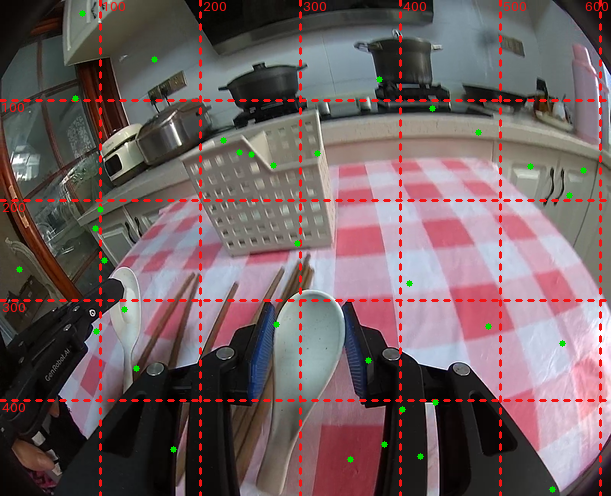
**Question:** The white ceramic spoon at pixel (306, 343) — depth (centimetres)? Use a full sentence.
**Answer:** Measured from the camera, the white ceramic spoon at pixel (306, 343) is 10.9 cm away.

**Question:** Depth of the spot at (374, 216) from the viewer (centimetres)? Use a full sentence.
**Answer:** The camera is separated from the spot at (374, 216) by 30.7 cm.

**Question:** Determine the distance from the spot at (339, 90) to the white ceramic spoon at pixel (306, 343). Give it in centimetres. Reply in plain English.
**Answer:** Straight-line distance, the spot at (339, 90) to the white ceramic spoon at pixel (306, 343): 104.2 cm.

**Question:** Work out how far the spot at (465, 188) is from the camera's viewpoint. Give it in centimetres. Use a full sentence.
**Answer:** The spot at (465, 188) appears at a camera distance of 31.8 cm.

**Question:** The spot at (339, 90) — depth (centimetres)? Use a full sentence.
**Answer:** As far as I can tell, the spot at (339, 90) is 83.1 cm from the camera.

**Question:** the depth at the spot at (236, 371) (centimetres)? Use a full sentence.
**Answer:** In this image, the depth of the spot at (236, 371) is roughly 7.3 cm.

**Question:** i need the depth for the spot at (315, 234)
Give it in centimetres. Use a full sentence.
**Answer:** The distance from the camera to the spot at (315, 234) is 26.4 cm.

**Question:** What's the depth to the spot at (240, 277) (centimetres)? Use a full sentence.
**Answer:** The spot at (240, 277) appears at a camera distance of 27.2 cm.

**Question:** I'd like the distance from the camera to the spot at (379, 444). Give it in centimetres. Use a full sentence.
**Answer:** The spot at (379, 444) lies at roughly 11.0 cm from the camera.

